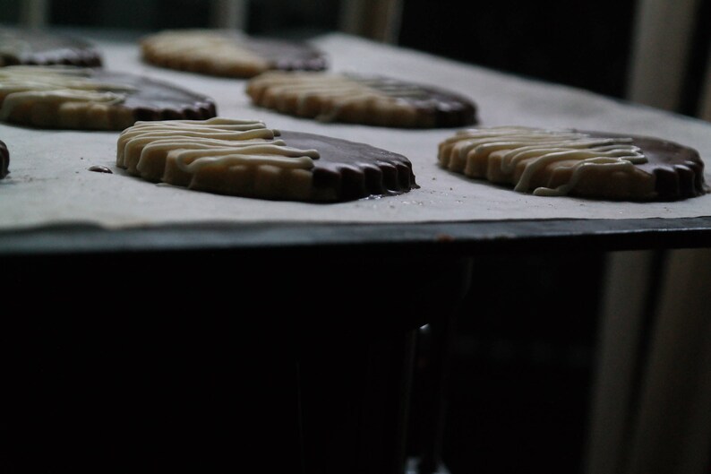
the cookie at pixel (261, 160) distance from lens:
288mm
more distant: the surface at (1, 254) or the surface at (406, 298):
the surface at (406, 298)
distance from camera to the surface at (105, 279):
252mm
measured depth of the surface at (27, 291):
250mm
